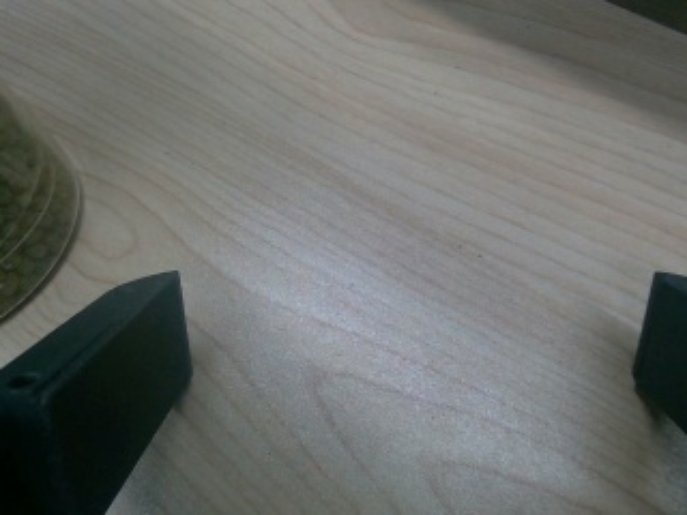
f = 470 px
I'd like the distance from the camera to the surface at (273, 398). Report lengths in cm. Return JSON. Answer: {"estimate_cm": 11.2}
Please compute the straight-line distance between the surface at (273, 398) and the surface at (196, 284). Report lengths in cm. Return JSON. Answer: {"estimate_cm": 3.7}
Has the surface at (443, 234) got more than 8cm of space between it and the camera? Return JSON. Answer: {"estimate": true}
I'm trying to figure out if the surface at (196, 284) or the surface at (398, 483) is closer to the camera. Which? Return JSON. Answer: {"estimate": "surface at (398, 483)"}
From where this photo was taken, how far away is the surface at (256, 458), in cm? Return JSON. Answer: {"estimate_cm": 10.7}
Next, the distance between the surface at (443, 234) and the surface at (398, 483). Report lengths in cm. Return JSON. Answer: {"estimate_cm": 6.1}
